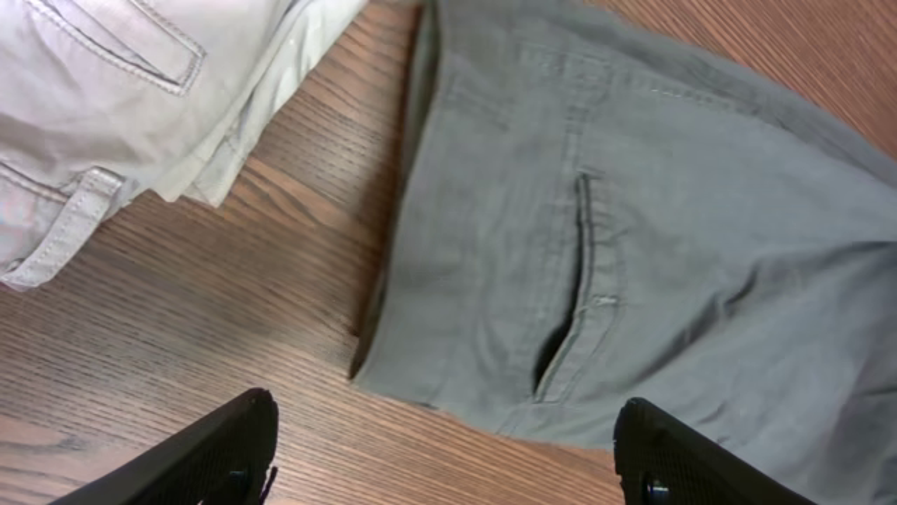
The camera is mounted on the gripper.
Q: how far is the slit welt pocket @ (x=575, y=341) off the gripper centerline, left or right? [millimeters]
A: 79 to the right
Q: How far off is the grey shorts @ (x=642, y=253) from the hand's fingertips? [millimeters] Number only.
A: 239
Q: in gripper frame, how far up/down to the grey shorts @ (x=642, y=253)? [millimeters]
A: 57 down
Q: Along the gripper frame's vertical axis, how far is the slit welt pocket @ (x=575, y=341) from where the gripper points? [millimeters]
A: 103 down
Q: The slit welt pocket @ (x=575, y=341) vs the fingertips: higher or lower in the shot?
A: higher
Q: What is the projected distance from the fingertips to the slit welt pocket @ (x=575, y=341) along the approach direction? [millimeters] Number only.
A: 161
